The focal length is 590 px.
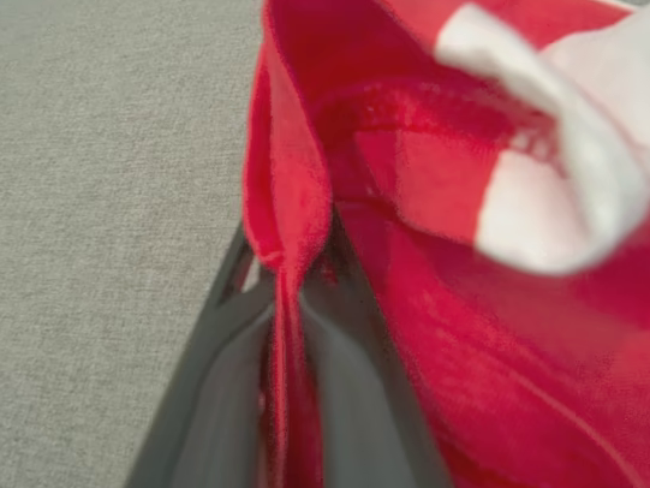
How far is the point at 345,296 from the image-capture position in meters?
0.083

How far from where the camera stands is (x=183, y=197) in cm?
22.1

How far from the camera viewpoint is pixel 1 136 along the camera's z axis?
0.276 meters

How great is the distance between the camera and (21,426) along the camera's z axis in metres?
0.202

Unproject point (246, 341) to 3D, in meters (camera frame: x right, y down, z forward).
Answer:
(-0.010, 0.012, 0.077)

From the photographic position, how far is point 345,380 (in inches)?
2.83

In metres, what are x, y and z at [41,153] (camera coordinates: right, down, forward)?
(-0.131, -0.041, 0.260)

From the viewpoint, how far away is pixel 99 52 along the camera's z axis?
28.8cm

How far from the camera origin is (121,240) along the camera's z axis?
0.726ft

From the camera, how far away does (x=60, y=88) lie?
0.923ft

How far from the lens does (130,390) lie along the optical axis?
0.194 m
